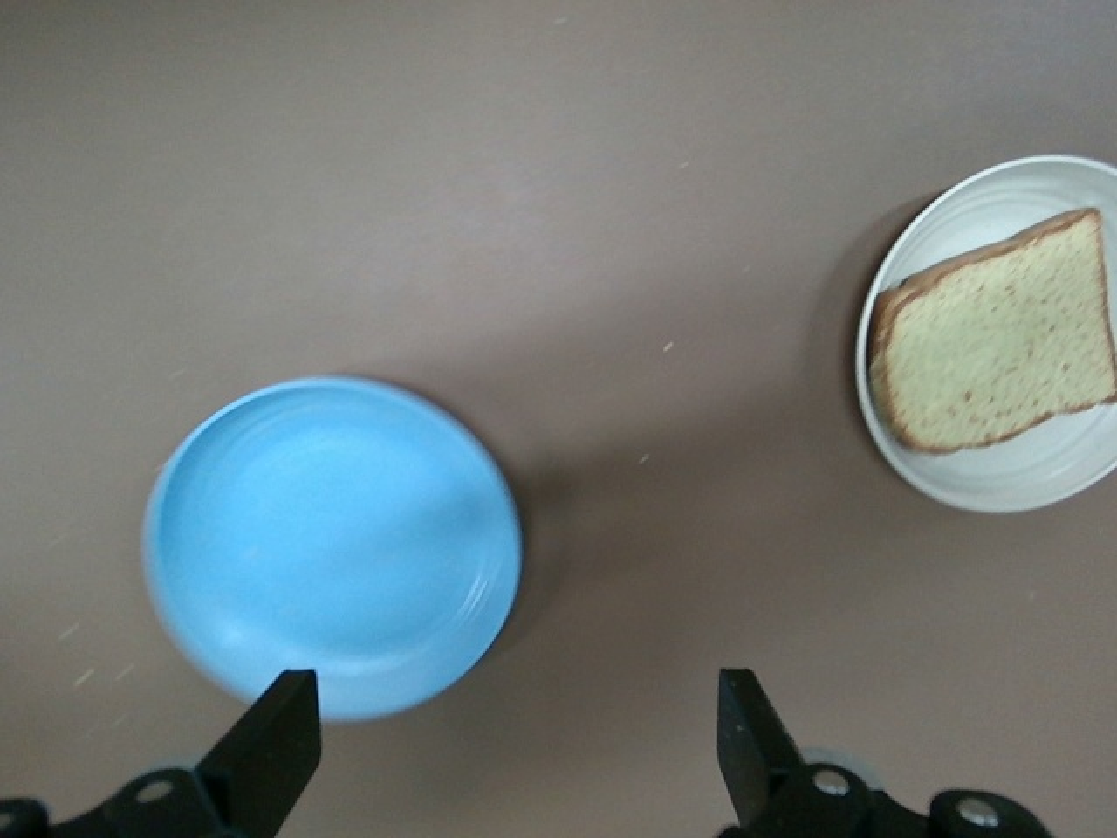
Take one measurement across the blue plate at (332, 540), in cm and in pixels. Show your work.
Actual size ≈ 20.2 cm
Edges: (149, 504), (516, 587)
Apparent size = √((516 - 149)² + (587 - 504)²) = 376 px
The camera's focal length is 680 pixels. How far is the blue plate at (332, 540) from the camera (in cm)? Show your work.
Distance = focal length · actual size / apparent size = 680 · 20.2 / 376 = 36.5 cm
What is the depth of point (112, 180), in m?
0.342
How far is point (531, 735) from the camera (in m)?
0.430
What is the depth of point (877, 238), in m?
0.378
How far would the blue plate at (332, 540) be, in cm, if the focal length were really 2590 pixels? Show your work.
Distance = focal length · actual size / apparent size = 2590 · 20.2 / 376 = 139.1 cm
